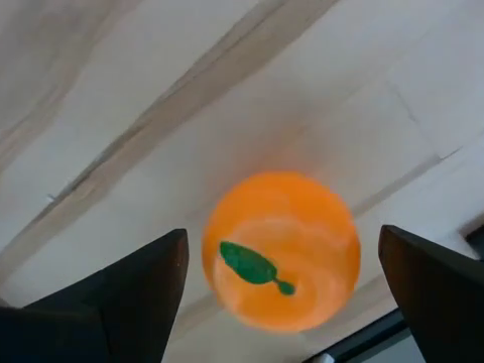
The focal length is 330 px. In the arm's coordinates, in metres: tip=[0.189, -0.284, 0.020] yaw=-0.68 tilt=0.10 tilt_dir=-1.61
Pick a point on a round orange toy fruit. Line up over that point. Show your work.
Round orange toy fruit: pixel (281, 248)
Where the gripper would land: (282, 242)
Offset right in the image: about -0.002 m
Offset up in the image: about 0.011 m
Image right, in the arm's axes = (cos(yaw), sin(yaw)) = (cos(-0.68), sin(-0.68)) = (0.778, -0.629)
Image up, in the arm's axes = (-sin(yaw), cos(yaw)) = (0.629, 0.778)
Move = offset right * image right + offset up * image up = -0.002 * (0.778, -0.629) + 0.011 * (0.629, 0.778) = (0.005, 0.010) m
Goal = tip + move = (0.189, -0.284) + (0.005, 0.010) = (0.194, -0.274) m
Distance to move = sqrt(0.005^2 + 0.010^2) = 0.011 m
Already lined up (within 0.02 m)? 0.011 < 0.02, so yes
